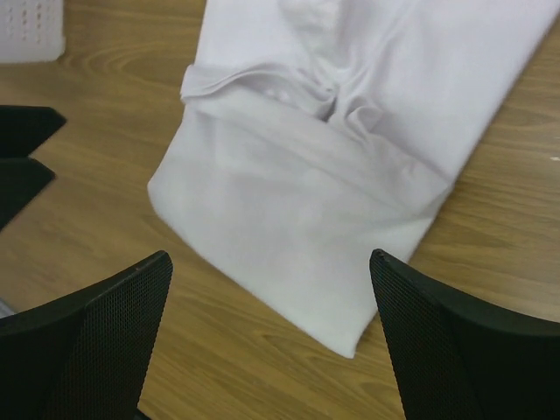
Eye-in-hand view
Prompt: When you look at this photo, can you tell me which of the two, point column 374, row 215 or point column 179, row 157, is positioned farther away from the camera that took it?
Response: Point column 179, row 157

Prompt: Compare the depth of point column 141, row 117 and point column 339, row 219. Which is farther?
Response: Point column 141, row 117

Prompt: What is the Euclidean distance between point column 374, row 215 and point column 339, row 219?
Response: 22 mm

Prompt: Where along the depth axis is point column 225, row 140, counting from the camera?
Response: 269 mm

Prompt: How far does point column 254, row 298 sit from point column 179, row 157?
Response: 139 mm

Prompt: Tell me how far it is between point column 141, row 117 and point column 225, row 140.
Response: 124 mm

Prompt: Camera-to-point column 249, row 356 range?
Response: 315 mm

